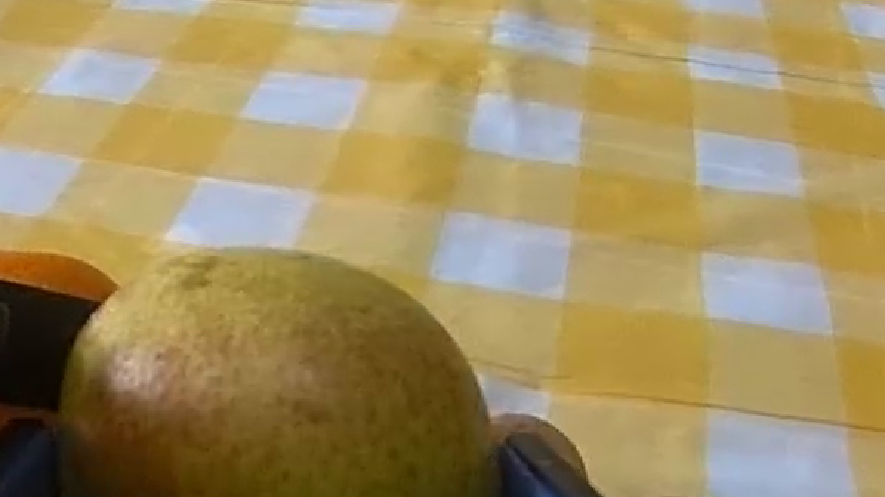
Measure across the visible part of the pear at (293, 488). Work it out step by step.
Physical size ≈ 5.1 cm
Endpoints: (59, 488), (500, 488)
Size in the image = 500 - 59 = 441 px
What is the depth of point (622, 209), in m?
0.267
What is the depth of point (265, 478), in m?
0.115
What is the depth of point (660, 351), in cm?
22.4
